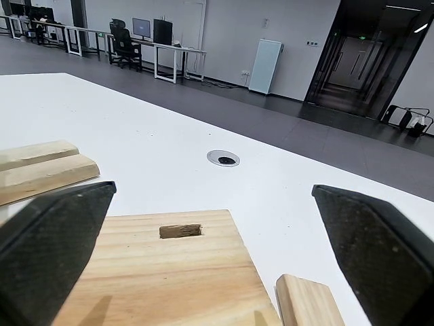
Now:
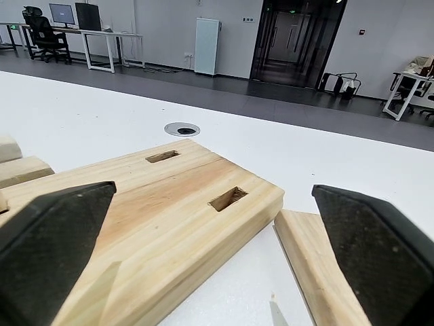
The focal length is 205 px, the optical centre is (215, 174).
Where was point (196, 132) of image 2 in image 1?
[236, 163]
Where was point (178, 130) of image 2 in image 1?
[219, 159]
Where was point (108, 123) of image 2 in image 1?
[159, 143]
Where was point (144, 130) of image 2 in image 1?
[188, 154]
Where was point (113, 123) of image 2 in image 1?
[163, 144]
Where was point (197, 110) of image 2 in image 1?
[242, 139]
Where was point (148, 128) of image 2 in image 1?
[193, 152]
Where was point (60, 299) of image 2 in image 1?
on the gripper
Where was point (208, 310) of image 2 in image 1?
out of view
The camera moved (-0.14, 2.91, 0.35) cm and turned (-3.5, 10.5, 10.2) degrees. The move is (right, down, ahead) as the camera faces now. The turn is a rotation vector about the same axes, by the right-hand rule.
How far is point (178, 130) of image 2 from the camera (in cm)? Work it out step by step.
Match in image 1: (219, 159)
Lens distortion: small
Corrected for the turn = (219, 159) rotated by (3.5, -10.5, -10.2) degrees = (177, 149)
Disparity in y = 149 - 130 = 19 px
Pixels from centre = 149 - 174 = -25 px
Depth = (focal length * move down - pixels from centre * move ahead) / disparity = (205 * 2.91 - (-25) * 0.35) / 19 = (596.55 - (-8.75)) / 19 = 605.3 / 19 = 31.9 cm
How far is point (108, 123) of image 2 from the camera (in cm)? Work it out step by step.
Match in image 1: (159, 143)
Lens distortion: small
Corrected for the turn = (159, 143) rotated by (3.5, -10.5, -10.2) degrees = (109, 142)
Disparity in y = 142 - 123 = 19 px
Pixels from centre = 142 - 174 = -32 px
Depth = (focal length * move down - pixels from centre * move ahead) / disparity = (205 * 2.91 - (-32) * 0.35) / 19 = (596.55 - (-11.2)) / 19 = 607.75 / 19 = 32.0 cm
